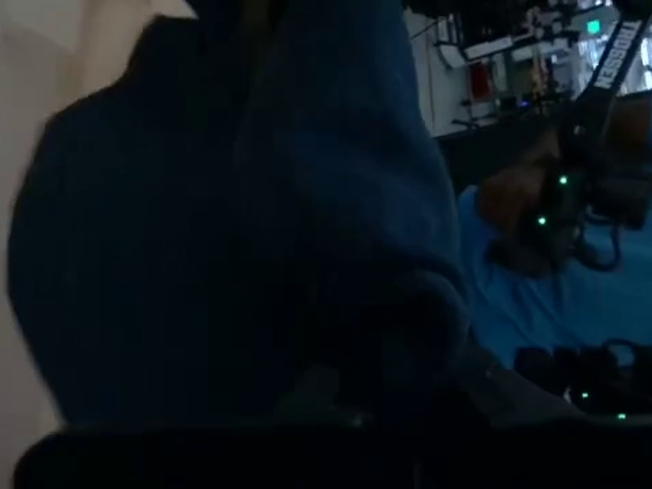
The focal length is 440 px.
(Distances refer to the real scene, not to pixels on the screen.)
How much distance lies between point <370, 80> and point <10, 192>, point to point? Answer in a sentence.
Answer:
A straight line from point <370, 80> to point <10, 192> would be 24.7 cm long.
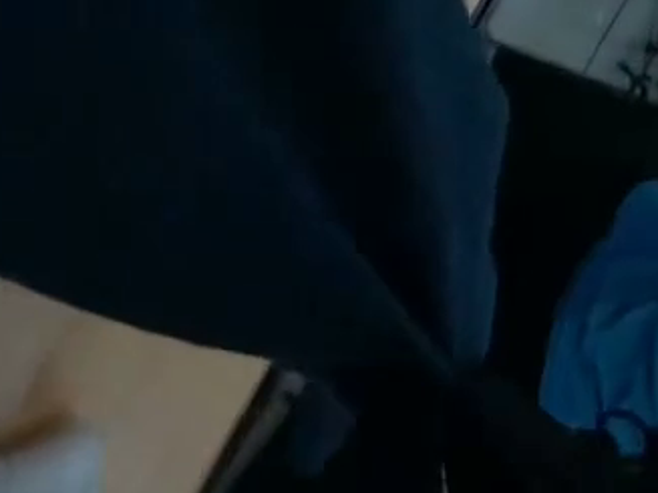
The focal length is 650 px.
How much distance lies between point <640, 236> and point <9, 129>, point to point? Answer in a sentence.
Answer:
A straight line from point <640, 236> to point <9, 129> would be 73.8 cm long.
